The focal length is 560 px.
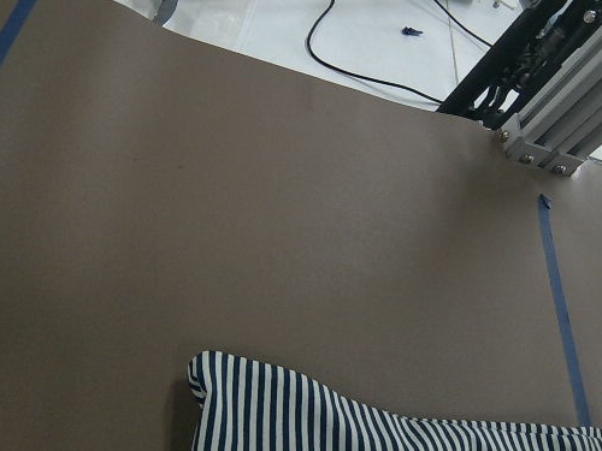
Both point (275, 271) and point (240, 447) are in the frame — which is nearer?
point (240, 447)

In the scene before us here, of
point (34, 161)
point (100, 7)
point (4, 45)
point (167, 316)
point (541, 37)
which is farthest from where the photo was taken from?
point (541, 37)

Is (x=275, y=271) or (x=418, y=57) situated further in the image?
(x=418, y=57)

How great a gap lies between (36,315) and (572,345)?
333 mm

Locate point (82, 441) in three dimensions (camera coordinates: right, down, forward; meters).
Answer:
(-0.099, 0.098, 0.261)

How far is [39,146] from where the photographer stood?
12.98 inches

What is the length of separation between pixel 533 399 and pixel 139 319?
0.800ft

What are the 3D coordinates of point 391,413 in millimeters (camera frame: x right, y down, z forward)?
(51, 106, 316)

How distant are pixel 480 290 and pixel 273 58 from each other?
34.1 cm

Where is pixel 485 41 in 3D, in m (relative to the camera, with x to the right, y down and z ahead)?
(0.247, -0.246, 0.730)

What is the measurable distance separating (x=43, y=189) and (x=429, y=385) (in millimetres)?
246

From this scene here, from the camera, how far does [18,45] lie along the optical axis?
36.1cm

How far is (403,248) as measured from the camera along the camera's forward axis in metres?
0.376

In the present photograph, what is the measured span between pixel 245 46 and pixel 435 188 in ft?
0.924

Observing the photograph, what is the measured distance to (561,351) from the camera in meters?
0.373

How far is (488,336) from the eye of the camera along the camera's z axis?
1.183ft

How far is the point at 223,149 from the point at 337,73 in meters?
0.283

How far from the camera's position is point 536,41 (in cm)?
49.8

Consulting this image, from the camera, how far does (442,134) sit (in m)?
0.446

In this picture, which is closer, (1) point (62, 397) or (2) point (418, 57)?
(1) point (62, 397)

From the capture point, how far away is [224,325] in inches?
12.23

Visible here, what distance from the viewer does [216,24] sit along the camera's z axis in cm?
58.6

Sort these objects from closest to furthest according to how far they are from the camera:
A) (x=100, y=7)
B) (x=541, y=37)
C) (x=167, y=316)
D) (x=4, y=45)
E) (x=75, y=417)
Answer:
(x=75, y=417) < (x=167, y=316) < (x=4, y=45) < (x=100, y=7) < (x=541, y=37)
